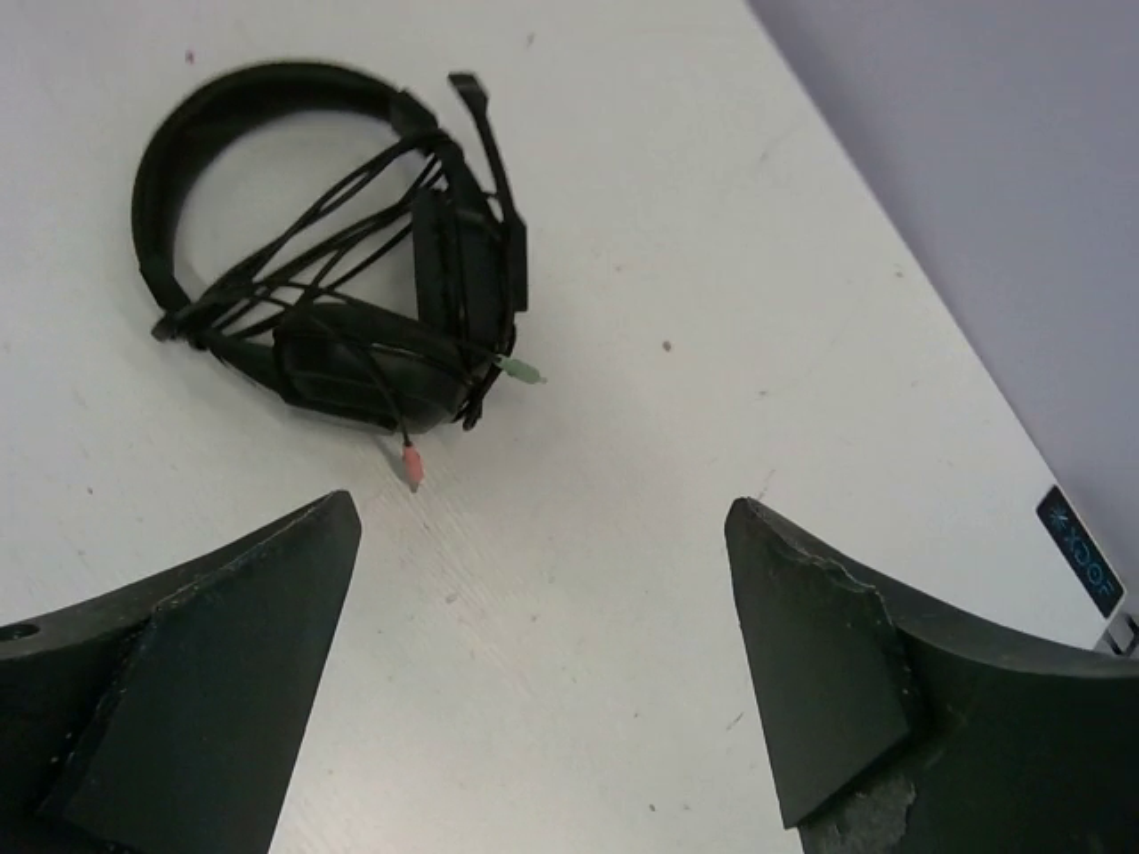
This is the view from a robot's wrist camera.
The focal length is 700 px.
(1) The padded ear cup seen at (326, 346): how wide? Round it. Use a full sentence.
Solution: The padded ear cup seen at (326, 346) is approximately 5 centimetres in width.
(2) Estimate the actual length of the padded ear cup seen at (326, 346). Round it. Use a full sentence.
Solution: Along its longest axis, the padded ear cup seen at (326, 346) measures 9 centimetres.
(3) please estimate depth for the padded ear cup seen at (326, 346)
Round it. Use a full sentence.
Solution: The scene depth at the padded ear cup seen at (326, 346) is 30 centimetres.
